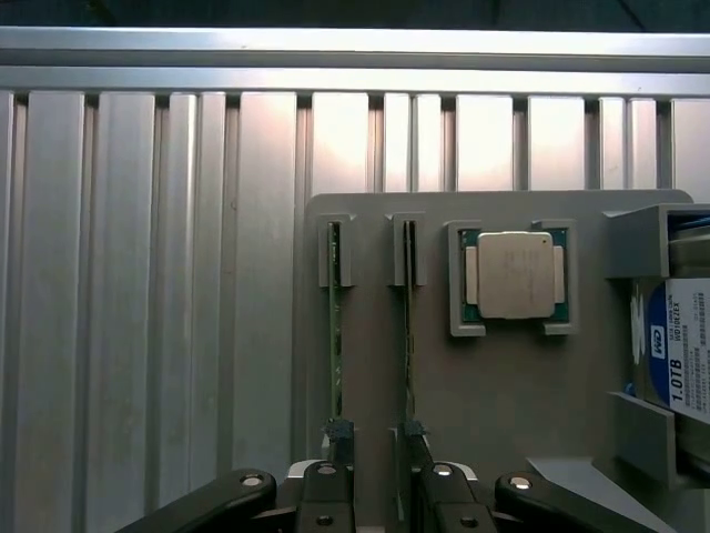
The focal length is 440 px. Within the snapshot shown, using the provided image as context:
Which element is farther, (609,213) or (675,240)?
(609,213)

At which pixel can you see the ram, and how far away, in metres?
(334,323), 0.216 metres

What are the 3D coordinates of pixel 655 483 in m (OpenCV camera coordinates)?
(0.158, 0.111, 0.227)

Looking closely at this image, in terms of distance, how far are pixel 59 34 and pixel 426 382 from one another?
277 millimetres

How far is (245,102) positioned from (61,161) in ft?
0.35

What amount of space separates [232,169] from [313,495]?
0.19 metres

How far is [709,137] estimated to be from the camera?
0.786ft

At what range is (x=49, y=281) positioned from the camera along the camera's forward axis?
236mm

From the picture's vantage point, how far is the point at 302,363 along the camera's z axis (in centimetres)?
23.3

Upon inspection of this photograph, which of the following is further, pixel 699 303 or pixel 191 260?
pixel 191 260

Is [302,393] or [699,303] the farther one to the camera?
[302,393]

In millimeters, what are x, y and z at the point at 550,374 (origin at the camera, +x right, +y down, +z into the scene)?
(103, 54, 228)

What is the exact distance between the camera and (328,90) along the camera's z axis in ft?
0.79

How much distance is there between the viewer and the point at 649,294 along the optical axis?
20.7 centimetres

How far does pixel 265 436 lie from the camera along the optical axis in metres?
0.23

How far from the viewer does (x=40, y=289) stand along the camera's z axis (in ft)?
0.78

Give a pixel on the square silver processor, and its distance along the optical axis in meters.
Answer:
(516, 275), 0.216 meters

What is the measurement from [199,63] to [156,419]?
0.20 metres

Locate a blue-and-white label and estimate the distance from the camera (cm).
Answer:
[688,354], 18.4 cm

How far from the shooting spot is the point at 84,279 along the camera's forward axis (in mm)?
236
